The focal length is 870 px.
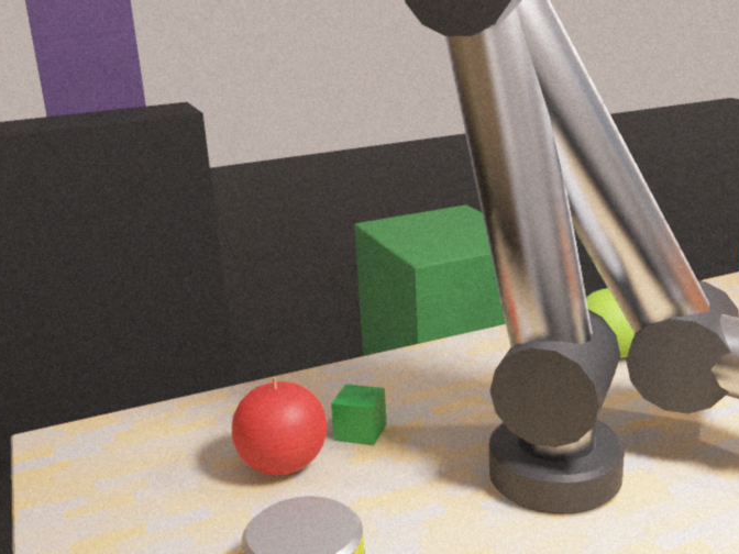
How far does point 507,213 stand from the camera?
0.613 meters

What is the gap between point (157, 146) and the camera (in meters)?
2.029

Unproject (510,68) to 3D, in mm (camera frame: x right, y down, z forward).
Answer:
(95, -140, 582)

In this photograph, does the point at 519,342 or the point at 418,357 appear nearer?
the point at 519,342

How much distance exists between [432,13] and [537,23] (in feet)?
0.235

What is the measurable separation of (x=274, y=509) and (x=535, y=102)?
34.2cm

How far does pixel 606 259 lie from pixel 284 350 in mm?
2118

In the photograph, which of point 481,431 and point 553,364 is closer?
point 553,364

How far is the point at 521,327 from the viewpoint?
2.100ft

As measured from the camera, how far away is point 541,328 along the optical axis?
0.632 m

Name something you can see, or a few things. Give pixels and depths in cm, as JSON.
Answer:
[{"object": "block", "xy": [359, 414], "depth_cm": 76.3}]

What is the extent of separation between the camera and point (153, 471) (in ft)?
2.472

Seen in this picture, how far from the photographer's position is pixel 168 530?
2.210 ft

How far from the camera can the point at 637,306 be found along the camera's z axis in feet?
2.195

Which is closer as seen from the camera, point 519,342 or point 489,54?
point 489,54

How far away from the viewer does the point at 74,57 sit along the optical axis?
2075mm

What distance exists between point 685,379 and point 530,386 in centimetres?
13.4

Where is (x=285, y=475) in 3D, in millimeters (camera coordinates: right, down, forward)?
(-71, 167, 734)
